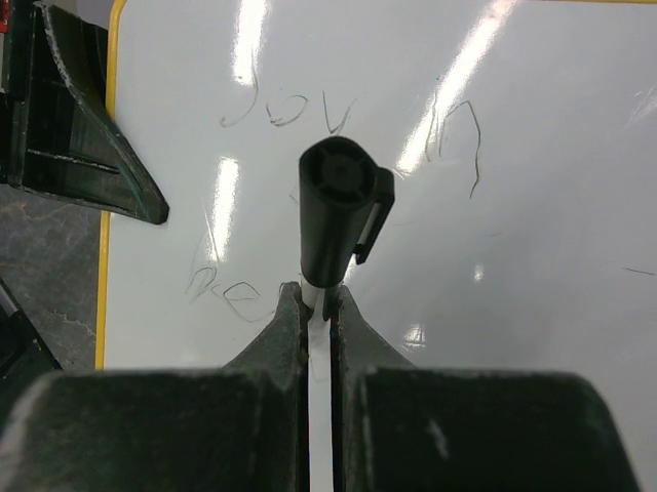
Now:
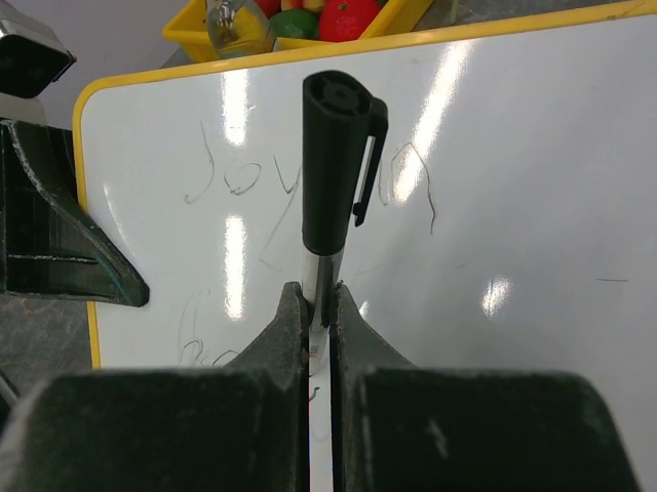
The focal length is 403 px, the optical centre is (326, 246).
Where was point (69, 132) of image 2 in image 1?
[103, 31]
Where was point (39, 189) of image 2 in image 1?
[68, 84]
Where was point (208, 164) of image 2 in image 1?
[251, 90]
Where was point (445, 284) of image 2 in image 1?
[474, 249]
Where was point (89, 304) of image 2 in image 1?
[104, 215]
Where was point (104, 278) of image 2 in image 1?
[124, 189]
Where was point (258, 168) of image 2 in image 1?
[304, 101]
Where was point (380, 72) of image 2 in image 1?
[451, 21]
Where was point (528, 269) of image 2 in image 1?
[561, 246]
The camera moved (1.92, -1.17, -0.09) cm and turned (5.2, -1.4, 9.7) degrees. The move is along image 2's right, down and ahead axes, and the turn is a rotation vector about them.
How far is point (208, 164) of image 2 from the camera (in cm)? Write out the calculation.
Same point in image 1: (251, 90)
Lens distortion: small
With the camera's turn undone = (251, 90) rotated by (-5.2, 1.4, -9.7) degrees = (242, 145)
Shift in x = 242 - 208 = 34 px
Pixels from centre = 242 - 326 = -84 px
Depth = (focal length * move right - pixels from centre * move ahead) / shift = (403 * 1.92 - (-84) * (-0.09)) / 34 = (773.76 - 7.56) / 34 = 766.2 / 34 = 22.5 cm
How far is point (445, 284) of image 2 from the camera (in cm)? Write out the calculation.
Same point in image 1: (474, 249)
Lens distortion: small
With the camera's turn undone = (474, 249) rotated by (-5.2, 1.4, -9.7) degrees = (487, 260)
Shift in x = 487 - 445 = 42 px
Pixels from centre = 487 - 326 = 161 px
Depth = (focal length * move right - pixels from centre * move ahead) / shift = (403 * 1.92 - 161 * (-0.09)) / 42 = (773.76 - (-14.49)) / 42 = 788.25 / 42 = 18.8 cm
